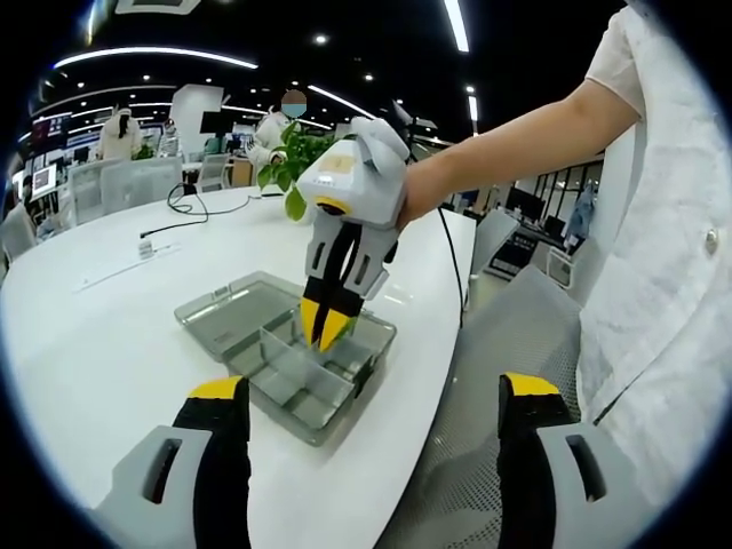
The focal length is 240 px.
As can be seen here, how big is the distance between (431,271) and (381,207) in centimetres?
44.3

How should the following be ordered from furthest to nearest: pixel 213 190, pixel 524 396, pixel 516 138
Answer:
1. pixel 213 190
2. pixel 516 138
3. pixel 524 396

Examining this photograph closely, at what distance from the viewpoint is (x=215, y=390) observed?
7.8 cm

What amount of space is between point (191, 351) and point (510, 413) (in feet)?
1.017

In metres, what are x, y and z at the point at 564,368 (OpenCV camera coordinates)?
(0.175, 0.086, 0.153)

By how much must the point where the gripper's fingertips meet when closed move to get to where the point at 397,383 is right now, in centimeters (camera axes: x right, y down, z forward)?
(2.7, 7.0, 14.5)

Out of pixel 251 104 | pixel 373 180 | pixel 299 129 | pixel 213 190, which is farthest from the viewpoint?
pixel 251 104

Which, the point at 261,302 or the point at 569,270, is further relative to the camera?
the point at 569,270

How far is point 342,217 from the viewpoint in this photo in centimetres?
21.6

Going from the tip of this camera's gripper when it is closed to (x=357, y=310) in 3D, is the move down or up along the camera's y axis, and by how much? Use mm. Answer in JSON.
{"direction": "up", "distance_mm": 25}

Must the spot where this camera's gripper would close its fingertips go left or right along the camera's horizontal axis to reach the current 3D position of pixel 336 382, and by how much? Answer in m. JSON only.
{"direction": "left", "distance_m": 0.034}

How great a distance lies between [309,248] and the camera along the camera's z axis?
0.752ft

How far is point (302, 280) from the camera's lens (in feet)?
1.389

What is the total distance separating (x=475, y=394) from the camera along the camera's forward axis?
0.770ft

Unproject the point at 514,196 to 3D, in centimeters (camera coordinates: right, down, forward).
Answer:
(200.0, -108.6, 283.2)

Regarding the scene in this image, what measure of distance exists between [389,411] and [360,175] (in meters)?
0.224

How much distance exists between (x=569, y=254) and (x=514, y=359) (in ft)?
9.037

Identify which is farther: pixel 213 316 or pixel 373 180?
pixel 213 316

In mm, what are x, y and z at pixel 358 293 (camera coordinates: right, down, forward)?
(-11, 17, 210)

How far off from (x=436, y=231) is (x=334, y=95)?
5.090 meters

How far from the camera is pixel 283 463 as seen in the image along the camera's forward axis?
0.481 ft

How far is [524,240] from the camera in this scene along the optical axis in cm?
246.8

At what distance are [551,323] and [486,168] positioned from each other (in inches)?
7.21

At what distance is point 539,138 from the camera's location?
0.572 feet

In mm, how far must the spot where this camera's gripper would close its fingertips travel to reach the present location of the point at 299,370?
131

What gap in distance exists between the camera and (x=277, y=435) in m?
0.171

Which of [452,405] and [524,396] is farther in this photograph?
[452,405]
